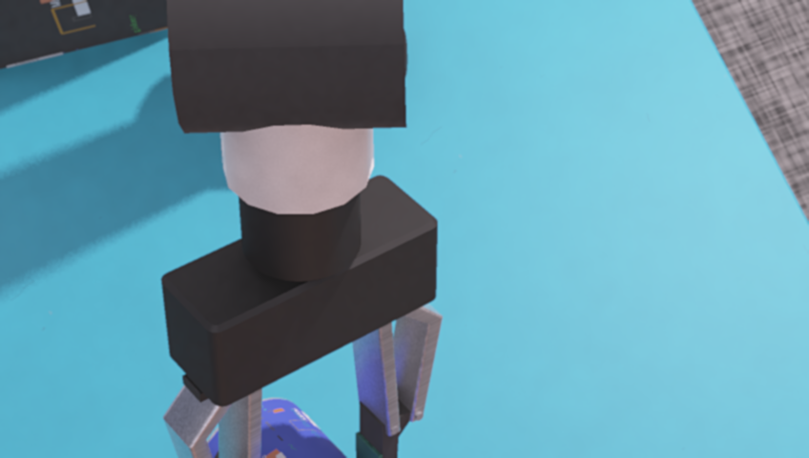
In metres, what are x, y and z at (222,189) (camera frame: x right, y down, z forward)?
(-0.132, -0.029, 1.331)

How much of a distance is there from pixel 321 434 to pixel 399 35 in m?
0.302

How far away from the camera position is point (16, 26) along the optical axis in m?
1.317

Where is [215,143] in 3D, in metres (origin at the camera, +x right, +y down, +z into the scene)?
(-0.139, -0.063, 1.344)

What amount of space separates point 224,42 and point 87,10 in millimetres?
672

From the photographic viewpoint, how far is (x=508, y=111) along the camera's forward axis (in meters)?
1.351

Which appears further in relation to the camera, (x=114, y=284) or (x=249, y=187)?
(x=114, y=284)

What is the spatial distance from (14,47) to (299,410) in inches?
20.64

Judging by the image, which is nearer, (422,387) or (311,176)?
(311,176)

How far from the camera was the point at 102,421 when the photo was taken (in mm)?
1268

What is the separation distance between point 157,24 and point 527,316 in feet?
1.162

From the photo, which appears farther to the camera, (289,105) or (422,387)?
(422,387)

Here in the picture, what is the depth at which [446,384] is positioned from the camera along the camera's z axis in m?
1.275

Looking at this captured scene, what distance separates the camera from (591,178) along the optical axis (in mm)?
1330

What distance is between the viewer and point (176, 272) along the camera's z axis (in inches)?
30.57

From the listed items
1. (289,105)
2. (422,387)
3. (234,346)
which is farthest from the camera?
(422,387)

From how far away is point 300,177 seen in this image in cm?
72.6

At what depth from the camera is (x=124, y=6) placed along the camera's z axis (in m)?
1.331

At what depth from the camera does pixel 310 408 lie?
1.270 meters

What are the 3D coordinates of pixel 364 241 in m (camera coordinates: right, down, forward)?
(-0.017, 0.006, 0.792)

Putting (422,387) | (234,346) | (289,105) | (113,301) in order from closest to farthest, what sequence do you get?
(289,105), (234,346), (422,387), (113,301)

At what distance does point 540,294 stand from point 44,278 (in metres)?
0.354

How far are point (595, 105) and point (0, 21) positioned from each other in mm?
436
